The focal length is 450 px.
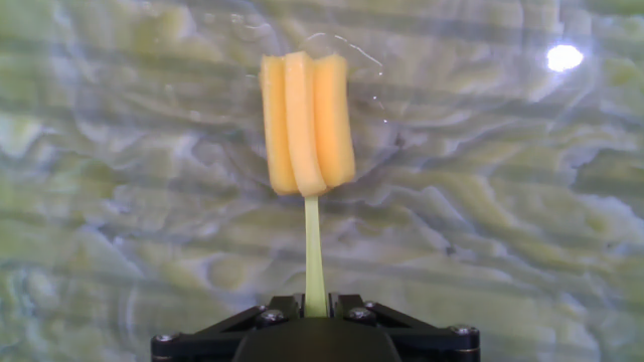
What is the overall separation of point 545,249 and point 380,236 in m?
0.10

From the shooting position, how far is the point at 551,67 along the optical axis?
263mm

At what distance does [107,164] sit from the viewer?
309 millimetres

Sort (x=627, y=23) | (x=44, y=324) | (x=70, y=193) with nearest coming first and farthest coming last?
(x=627, y=23)
(x=70, y=193)
(x=44, y=324)

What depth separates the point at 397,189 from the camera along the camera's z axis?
293mm

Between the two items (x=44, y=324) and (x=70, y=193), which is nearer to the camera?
(x=70, y=193)

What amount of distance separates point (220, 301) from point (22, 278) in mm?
152

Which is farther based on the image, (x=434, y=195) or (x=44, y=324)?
(x=44, y=324)

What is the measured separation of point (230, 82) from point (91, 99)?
0.309 ft

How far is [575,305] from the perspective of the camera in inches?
11.93

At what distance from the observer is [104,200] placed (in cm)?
31.7

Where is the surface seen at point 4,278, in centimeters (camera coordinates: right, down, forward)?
(-24.2, 7.6, 34.4)

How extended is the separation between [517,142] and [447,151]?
42mm

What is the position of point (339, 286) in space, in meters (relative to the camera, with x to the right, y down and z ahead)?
(0.010, 0.076, 0.317)

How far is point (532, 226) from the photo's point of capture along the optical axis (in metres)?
0.29

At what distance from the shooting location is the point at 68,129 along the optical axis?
0.998 ft

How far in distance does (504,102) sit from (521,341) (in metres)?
0.17

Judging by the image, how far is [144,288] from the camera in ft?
1.09

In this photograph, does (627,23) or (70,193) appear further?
(70,193)

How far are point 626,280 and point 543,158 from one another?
0.330ft

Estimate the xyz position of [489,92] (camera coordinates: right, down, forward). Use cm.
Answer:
(9.7, -5.0, 27.0)

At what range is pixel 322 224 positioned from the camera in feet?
1.00

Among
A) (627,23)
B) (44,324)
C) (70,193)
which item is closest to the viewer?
(627,23)
